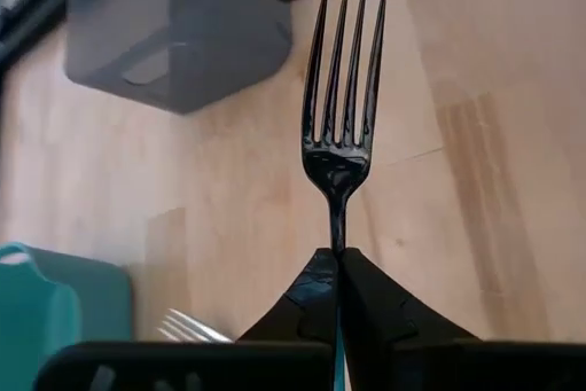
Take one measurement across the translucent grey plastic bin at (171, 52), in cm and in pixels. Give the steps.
Actual size ≈ 14.9 cm
Edges: (67, 55), (287, 55)
Size in pixels = 287 − 67 = 220 px
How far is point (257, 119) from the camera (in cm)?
25.9
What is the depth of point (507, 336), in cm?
16.2
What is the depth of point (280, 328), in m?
0.063
